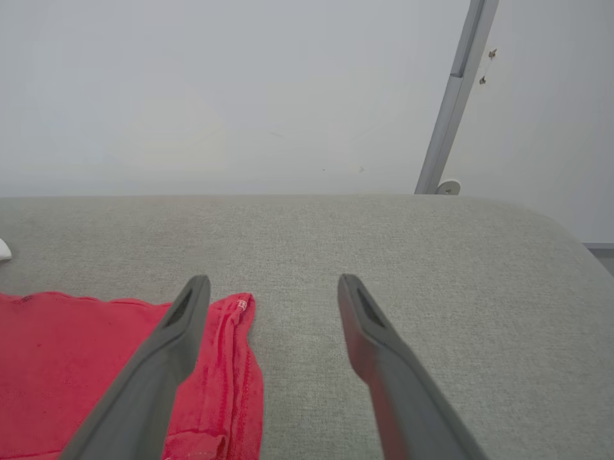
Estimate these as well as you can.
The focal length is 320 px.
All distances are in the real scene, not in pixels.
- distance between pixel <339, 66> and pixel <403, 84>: 10 cm
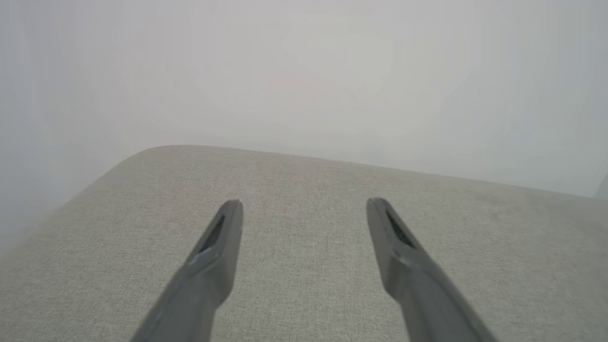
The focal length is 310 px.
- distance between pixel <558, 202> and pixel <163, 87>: 77 cm
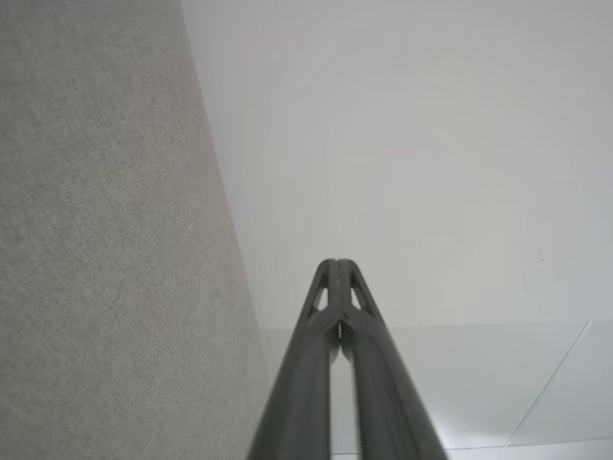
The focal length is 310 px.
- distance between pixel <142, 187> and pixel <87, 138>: 6 cm
